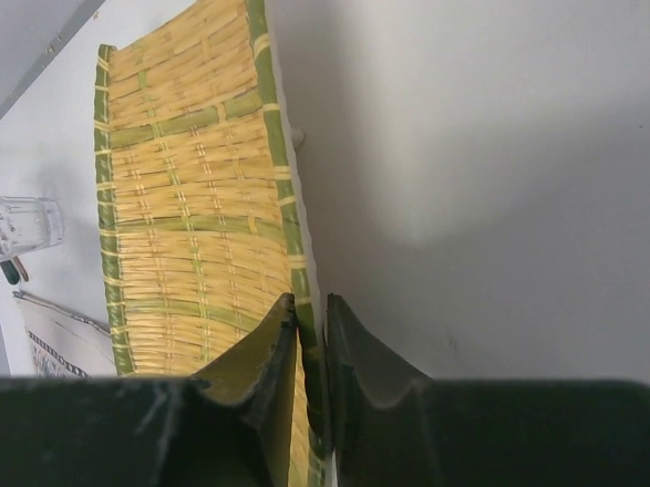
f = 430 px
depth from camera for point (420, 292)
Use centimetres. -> Approx. 13 centimetres.
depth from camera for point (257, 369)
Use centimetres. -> Approx. 8 centimetres.
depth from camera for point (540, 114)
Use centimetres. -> Approx. 10 centimetres.
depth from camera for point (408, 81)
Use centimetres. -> Approx. 12 centimetres.
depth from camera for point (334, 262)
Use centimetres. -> Approx. 16 centimetres.
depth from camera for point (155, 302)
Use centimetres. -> Approx. 22 centimetres.
